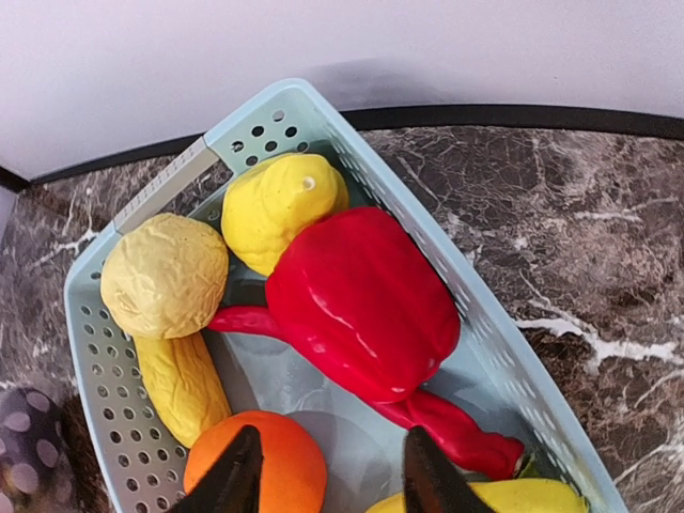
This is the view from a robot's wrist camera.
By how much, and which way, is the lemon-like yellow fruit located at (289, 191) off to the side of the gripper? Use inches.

0.8 inches left.

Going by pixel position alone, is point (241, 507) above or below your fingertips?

Below.

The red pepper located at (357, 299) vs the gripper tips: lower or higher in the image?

Higher.

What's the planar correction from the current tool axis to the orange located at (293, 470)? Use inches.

0.7 inches left, 2.7 inches down.

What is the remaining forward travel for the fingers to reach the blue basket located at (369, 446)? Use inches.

2.4 inches.

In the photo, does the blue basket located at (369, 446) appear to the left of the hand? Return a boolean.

False

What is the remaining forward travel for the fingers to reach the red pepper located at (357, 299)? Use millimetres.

64 millimetres.

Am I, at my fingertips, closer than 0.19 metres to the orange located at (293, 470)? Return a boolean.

True

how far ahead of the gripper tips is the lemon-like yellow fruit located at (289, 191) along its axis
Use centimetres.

9.7 centimetres.

